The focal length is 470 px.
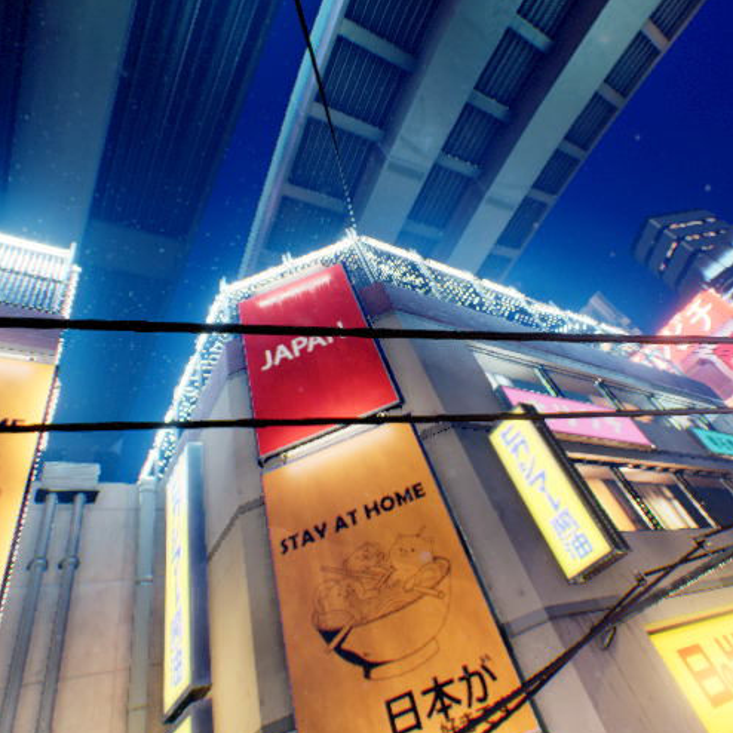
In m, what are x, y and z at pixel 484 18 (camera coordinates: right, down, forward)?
(4.30, -12.68, 16.40)

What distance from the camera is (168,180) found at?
806 inches

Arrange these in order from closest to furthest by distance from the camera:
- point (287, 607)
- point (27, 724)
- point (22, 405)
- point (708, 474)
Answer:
point (287, 607)
point (22, 405)
point (27, 724)
point (708, 474)

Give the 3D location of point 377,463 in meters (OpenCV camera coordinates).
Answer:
(0.19, 1.52, 7.67)

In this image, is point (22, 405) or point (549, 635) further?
point (22, 405)

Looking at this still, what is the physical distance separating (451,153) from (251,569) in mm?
19984

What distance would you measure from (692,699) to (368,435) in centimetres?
556

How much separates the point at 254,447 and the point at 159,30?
16532 mm

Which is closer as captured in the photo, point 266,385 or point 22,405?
point 22,405

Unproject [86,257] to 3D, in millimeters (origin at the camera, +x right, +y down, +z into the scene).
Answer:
(-12562, -4976, 21444)

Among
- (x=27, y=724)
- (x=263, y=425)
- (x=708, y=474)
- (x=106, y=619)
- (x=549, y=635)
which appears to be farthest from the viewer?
(x=708, y=474)

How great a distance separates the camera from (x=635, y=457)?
10670 mm

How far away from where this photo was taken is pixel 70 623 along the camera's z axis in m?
8.95

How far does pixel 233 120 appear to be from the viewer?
754 inches

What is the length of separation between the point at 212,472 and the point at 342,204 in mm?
15459

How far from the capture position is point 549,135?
67.3ft

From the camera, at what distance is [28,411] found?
728 centimetres

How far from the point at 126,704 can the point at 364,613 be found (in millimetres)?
5240

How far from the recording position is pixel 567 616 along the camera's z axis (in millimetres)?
6182

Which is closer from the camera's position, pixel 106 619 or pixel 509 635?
pixel 509 635

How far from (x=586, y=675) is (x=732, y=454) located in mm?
11744

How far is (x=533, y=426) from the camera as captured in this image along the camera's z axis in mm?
7470

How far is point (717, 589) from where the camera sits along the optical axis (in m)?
8.40
